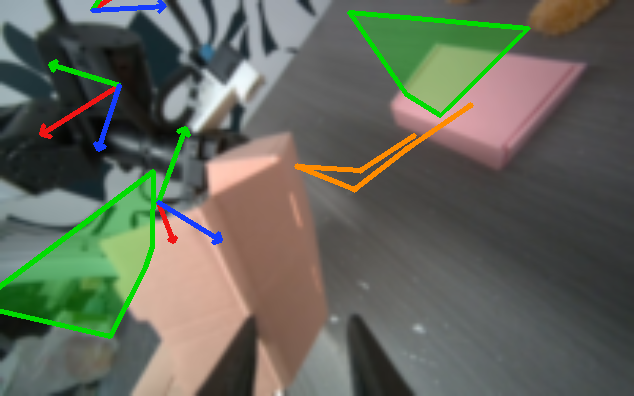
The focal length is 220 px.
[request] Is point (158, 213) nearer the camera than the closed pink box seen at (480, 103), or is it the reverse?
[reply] closed pink box seen at (480, 103)
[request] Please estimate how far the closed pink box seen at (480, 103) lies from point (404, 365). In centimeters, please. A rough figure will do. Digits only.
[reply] 29
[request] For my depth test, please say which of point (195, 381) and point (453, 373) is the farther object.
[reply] point (453, 373)
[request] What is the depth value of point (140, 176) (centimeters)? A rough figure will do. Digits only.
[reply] 61
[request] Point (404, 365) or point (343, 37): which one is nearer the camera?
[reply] point (404, 365)
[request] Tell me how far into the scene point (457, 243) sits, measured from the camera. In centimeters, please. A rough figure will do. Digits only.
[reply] 26
